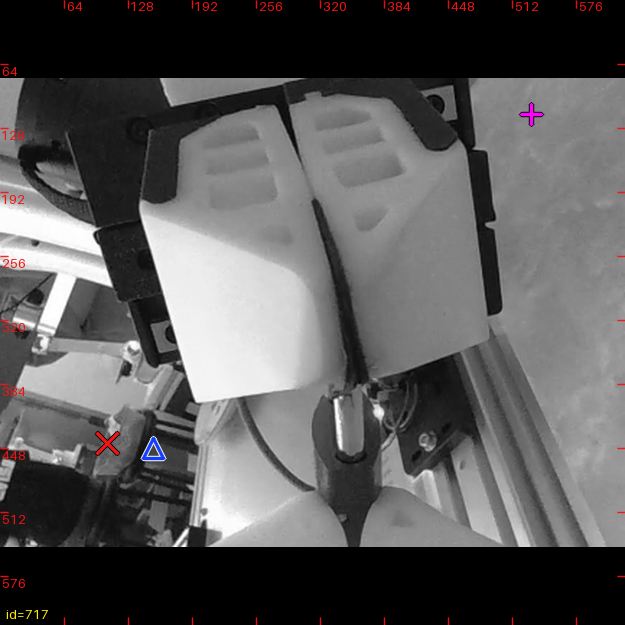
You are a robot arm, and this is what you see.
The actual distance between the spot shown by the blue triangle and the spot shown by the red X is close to 32.9cm.
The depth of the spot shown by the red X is 257.2cm.
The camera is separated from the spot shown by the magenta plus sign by 44.0cm.
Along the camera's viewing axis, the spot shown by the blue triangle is 286.3cm out.
